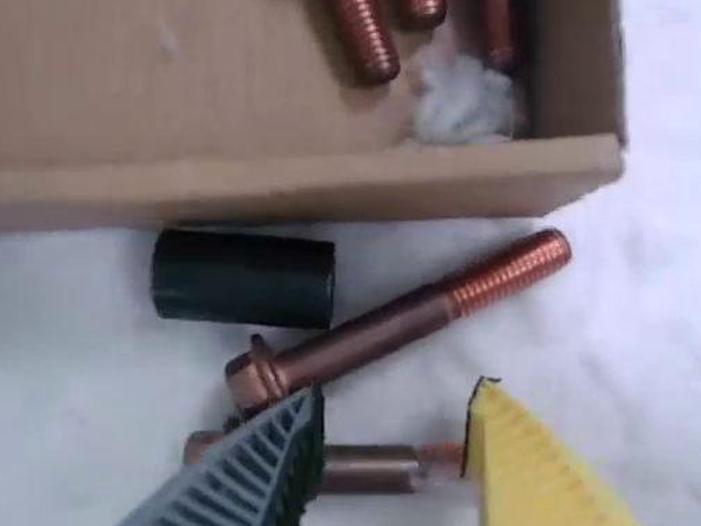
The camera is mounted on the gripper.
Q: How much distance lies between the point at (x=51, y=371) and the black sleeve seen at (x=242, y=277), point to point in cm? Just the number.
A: 5.5
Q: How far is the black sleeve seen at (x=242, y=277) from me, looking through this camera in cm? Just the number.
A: 15.3
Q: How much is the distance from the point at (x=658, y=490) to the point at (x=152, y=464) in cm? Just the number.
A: 14.7
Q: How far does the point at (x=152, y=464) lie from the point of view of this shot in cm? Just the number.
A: 15.8
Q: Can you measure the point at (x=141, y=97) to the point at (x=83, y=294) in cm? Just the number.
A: 5.4
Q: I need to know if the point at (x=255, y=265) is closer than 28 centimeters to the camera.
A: Yes
